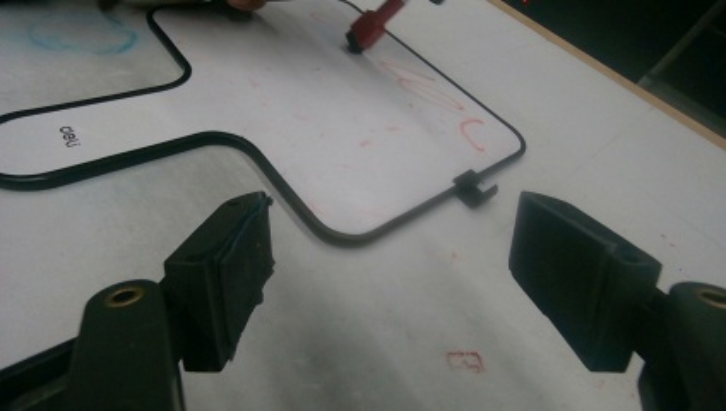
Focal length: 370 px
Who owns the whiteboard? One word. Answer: Unknown
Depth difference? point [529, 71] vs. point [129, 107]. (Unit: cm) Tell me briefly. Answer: Around 15.5 cm deeper.
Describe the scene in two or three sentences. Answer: A white board with a black rim and a handle lies on a pale, stained tabletop, with a red and black object on it near the top. There are faint red marks on the board and a blue scribble on the table. Two dark gripper jaws reach in from the lower corners.
